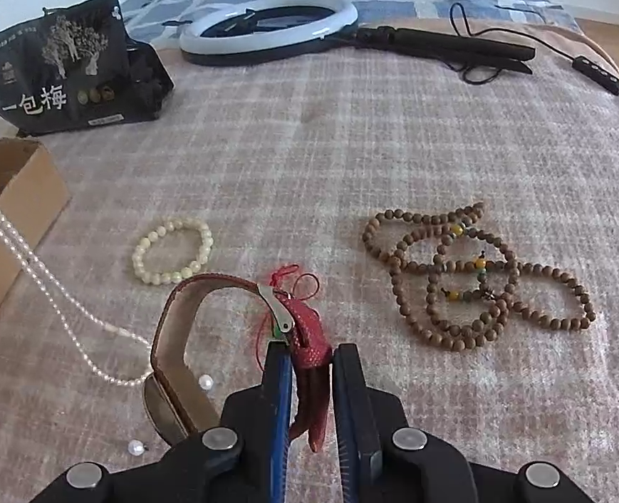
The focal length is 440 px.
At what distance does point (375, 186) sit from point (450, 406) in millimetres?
170

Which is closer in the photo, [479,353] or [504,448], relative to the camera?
[504,448]

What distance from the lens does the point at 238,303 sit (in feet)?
0.878

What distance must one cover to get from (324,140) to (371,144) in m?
0.041

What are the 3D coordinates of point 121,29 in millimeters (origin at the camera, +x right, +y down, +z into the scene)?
(-186, -219, 366)

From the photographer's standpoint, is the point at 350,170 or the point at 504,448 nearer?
the point at 504,448

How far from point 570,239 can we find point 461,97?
0.194 m

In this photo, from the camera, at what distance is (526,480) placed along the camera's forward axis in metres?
0.066

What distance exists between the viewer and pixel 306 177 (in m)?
0.336

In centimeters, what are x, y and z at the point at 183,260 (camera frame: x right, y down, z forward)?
(-8.7, 0.6, 29.6)

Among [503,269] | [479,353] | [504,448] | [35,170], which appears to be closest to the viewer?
[504,448]

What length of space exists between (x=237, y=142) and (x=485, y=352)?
0.892 ft

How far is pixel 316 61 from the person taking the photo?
472 mm

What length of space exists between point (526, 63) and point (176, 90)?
413mm

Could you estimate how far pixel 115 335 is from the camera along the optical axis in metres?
0.261

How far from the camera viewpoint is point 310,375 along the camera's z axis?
11.9cm

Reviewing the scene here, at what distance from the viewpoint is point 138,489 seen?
6.9 cm

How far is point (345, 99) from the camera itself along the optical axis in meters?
0.408

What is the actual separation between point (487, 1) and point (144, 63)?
571mm

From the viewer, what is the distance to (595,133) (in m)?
0.332

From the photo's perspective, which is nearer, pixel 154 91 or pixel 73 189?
pixel 73 189

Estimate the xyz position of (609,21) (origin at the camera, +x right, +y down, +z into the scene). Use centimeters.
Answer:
(124.1, -93.6, 130.7)

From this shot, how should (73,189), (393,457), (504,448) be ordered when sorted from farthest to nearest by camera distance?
(73,189) > (504,448) > (393,457)
